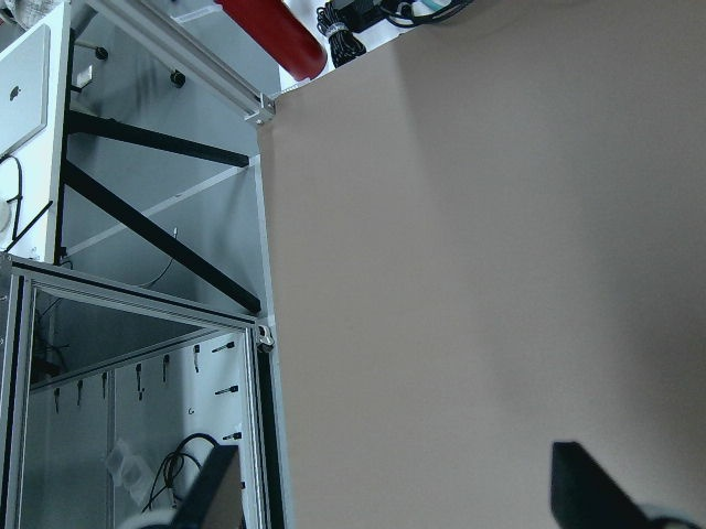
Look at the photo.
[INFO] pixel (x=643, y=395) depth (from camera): 469mm
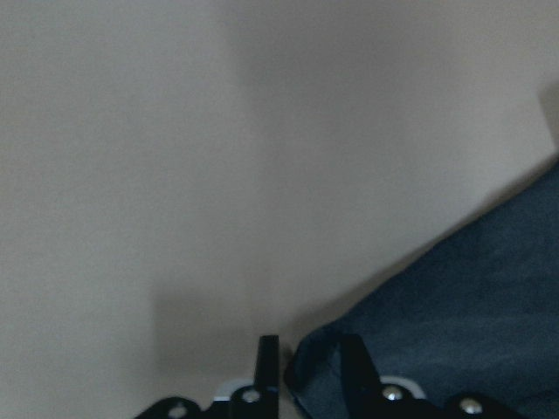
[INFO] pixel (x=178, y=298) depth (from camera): 155mm
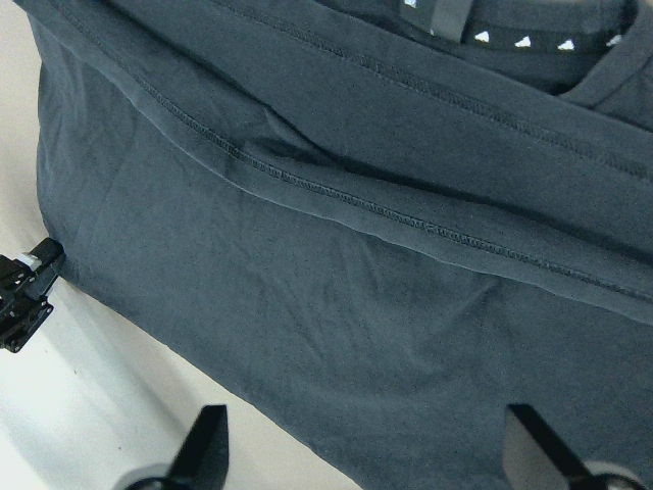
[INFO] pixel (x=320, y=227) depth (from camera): 301mm
